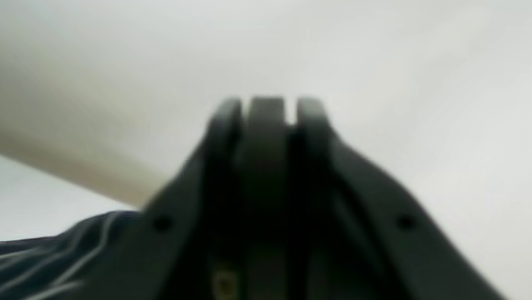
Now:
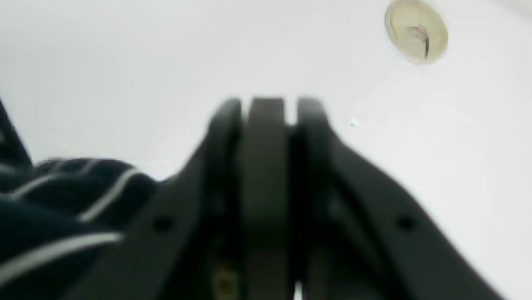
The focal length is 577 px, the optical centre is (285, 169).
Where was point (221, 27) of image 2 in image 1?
out of view
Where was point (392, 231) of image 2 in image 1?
on the gripper
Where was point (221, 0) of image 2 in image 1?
out of view
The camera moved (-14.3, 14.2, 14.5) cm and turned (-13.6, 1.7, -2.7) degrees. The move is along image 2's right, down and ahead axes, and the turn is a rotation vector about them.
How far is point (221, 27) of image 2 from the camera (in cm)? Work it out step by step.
Same point in image 1: out of view, so can't triangulate
Estimated depth ≈ 41.9 cm
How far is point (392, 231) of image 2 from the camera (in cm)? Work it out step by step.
Same point in image 1: it moves with the camera, so can't triangulate
Estimated depth ≈ 8.2 cm
